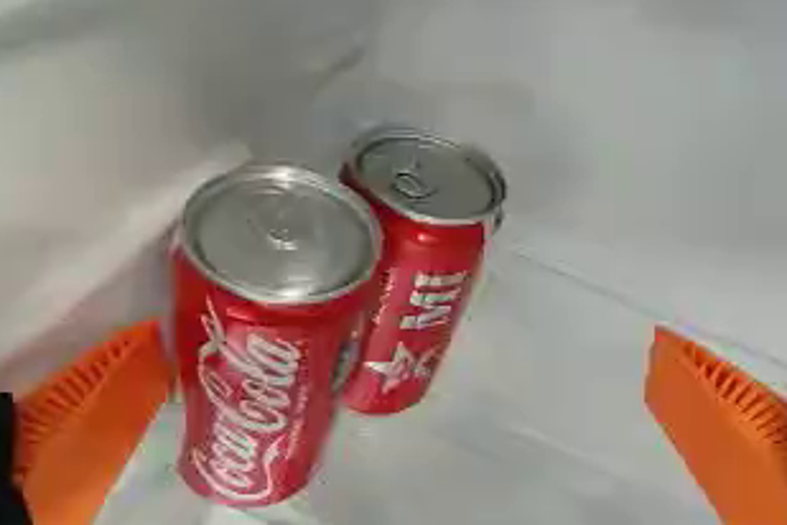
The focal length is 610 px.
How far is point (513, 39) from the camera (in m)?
0.318
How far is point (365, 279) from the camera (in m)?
0.161
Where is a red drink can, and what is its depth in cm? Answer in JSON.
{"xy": [273, 261], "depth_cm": 15.8}
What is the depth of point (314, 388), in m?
0.169
